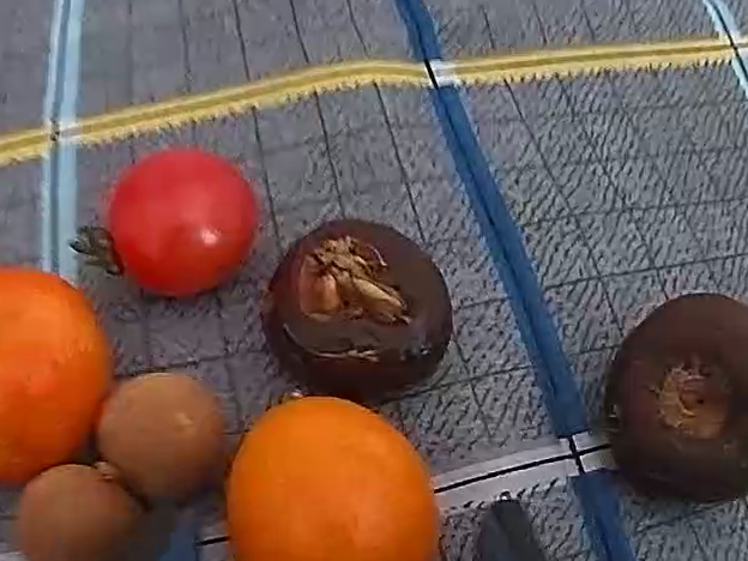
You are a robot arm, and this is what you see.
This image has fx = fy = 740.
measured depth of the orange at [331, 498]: 11.2 centimeters
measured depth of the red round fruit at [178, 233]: 14.3 centimeters
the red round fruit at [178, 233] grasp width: 3.1 centimeters
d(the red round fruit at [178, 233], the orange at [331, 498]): 6.3 centimeters
